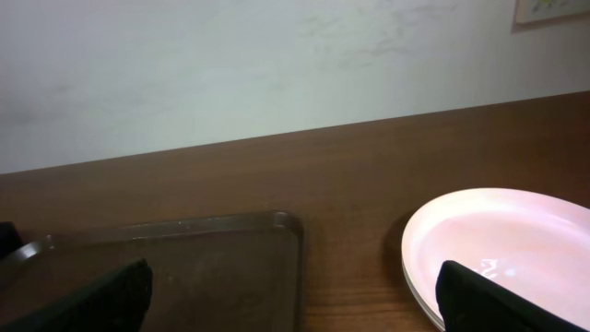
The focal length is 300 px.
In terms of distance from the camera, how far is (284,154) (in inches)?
21.56

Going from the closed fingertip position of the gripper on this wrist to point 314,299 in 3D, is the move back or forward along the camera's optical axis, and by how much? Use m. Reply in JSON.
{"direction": "forward", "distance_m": 0.184}

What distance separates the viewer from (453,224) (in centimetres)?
31.5

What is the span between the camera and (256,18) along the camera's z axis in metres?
0.529

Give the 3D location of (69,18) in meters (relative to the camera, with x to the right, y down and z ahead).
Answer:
(-0.414, -0.271, 0.551)

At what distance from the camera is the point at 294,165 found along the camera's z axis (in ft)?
1.659

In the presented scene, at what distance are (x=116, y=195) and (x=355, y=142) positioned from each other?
43.8 centimetres

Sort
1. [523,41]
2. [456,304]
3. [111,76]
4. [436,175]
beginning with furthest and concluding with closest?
[111,76] → [523,41] → [436,175] → [456,304]

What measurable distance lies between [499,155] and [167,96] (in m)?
0.596

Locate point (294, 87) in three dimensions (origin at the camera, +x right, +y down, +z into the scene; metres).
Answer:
(0.004, -0.152, 0.586)

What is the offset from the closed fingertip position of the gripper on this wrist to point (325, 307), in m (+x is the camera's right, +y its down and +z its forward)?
(0.031, 0.094, 0.175)

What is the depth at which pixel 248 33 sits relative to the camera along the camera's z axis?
1.780ft

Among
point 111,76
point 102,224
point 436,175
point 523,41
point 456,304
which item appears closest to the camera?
point 456,304

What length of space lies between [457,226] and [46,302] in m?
0.462

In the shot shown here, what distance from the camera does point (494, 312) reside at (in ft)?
0.223

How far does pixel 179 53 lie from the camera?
0.568m

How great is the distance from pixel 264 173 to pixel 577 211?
0.386 m

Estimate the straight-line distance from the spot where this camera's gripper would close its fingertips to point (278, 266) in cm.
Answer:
23.5

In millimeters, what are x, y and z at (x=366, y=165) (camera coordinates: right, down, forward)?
(115, 1, 464)

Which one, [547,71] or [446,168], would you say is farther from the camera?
[547,71]

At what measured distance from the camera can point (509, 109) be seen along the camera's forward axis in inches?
21.18

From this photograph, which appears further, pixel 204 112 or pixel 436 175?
pixel 204 112

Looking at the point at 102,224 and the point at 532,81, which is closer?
the point at 102,224

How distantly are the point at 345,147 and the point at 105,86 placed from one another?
1.644 ft

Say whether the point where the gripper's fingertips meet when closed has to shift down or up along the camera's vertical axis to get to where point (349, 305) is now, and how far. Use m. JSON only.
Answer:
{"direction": "down", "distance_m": 0.091}

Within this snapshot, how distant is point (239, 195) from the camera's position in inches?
17.91

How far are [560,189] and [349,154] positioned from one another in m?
0.271
